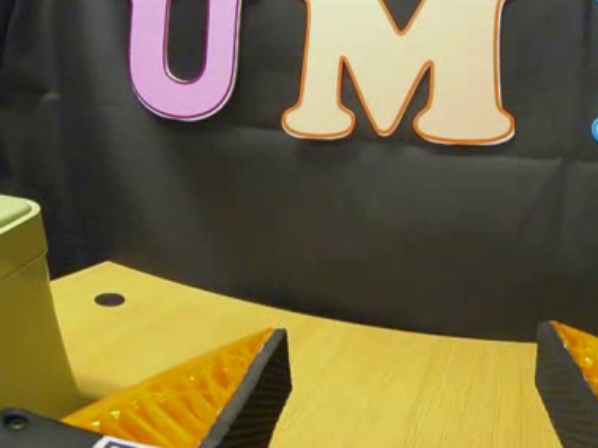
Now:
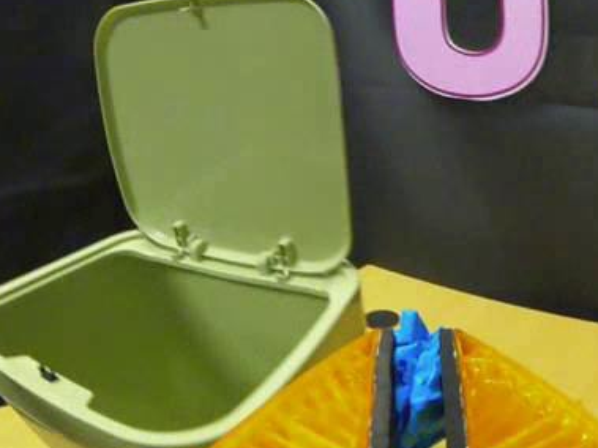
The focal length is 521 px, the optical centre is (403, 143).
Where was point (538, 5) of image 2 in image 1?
[232, 45]
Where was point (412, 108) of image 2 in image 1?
[139, 124]
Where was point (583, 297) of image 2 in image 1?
[269, 286]
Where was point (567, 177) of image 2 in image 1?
[246, 185]
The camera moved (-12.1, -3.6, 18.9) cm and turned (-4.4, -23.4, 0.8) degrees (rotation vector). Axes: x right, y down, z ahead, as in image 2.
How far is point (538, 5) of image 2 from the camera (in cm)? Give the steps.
Same point in image 1: (232, 45)
Lens distortion: too large to triangulate
Estimated depth: about 64.4 cm
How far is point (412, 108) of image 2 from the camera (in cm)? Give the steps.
Same point in image 1: (139, 124)
Lens distortion: too large to triangulate
Estimated depth: about 79.0 cm
